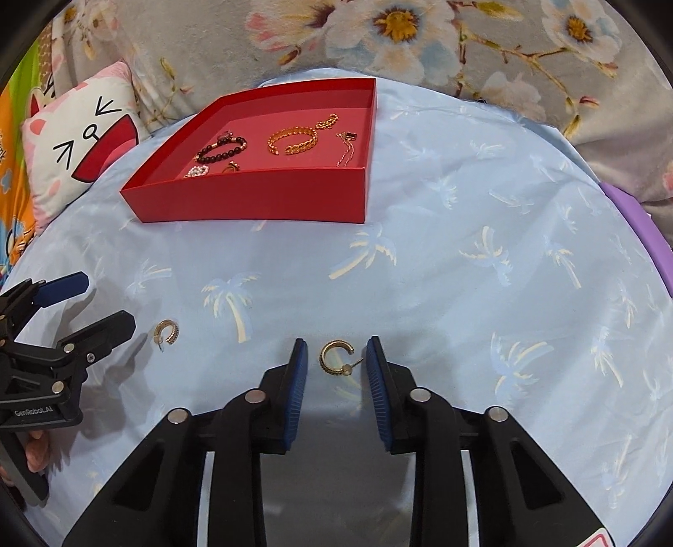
### Can you estimate how far the surface at (435, 385) is from the surface at (246, 250)? Round it.
It comes to 15 centimetres.

### I'd like the distance from the camera to the surface at (435, 385). Round it.
It's roughly 11 centimetres from the lens.

### From the camera's viewpoint, is the surface at (507, 300) closer in than the surface at (483, 389)? Write 1 for yes and 0 for no.
0

### Range to the surface at (154, 333)? Round it.
About 14 centimetres.

### Tell me how far it is between the surface at (542, 162) and the surface at (154, 333). Round it.
Somewhere around 45 centimetres.

### Work out how far the surface at (246, 250) is from the camera's viewpoint. Round it.
Estimated at 18 centimetres.

